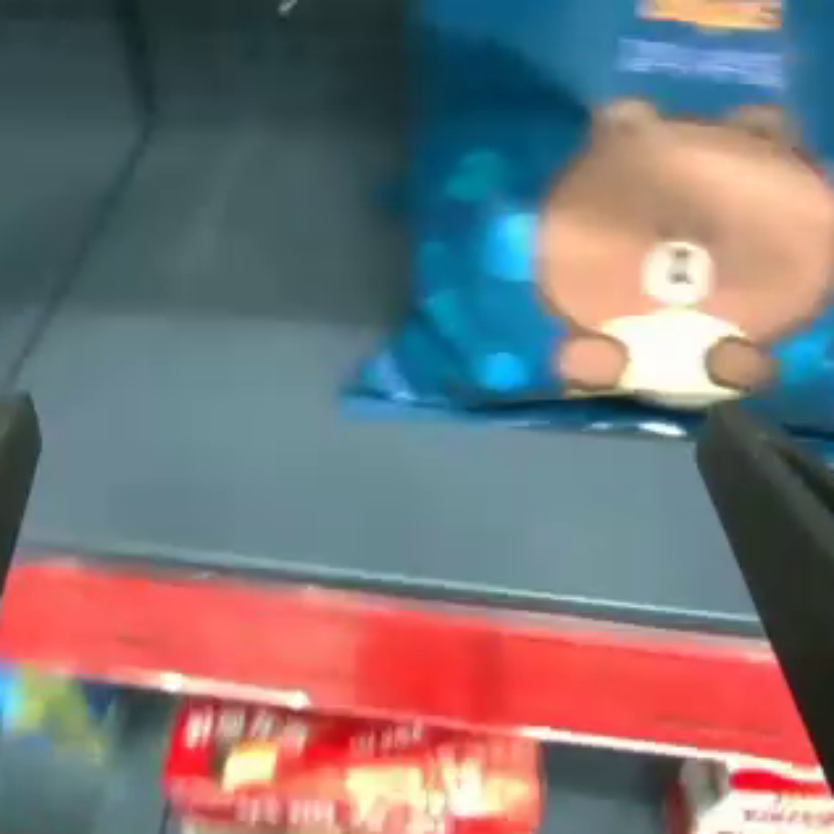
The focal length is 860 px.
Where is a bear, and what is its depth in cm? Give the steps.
Pixel: (695, 217)
Endpoints: (687, 407), (699, 123)
Size in the image = sqrt((699 - 687)^2 + (407 - 123)^2) = 284 px
Real size ≈ 8.8 cm
Depth = focal length * real size / size in the image = 860 * 8.8 / 284 = 26.6 cm
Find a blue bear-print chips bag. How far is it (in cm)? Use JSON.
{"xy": [682, 135], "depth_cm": 24.0}
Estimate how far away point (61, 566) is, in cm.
29.0
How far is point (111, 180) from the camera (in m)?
0.438
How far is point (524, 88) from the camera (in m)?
0.255
